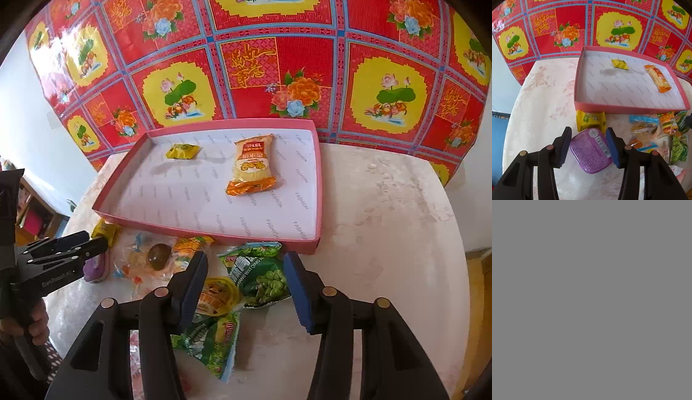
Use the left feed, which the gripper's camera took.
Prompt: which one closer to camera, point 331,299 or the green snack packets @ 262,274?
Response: Point 331,299 is in front.

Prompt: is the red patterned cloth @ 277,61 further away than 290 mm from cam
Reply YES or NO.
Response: NO

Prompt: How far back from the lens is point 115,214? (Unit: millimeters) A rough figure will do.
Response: It's roughly 226 mm from the lens.

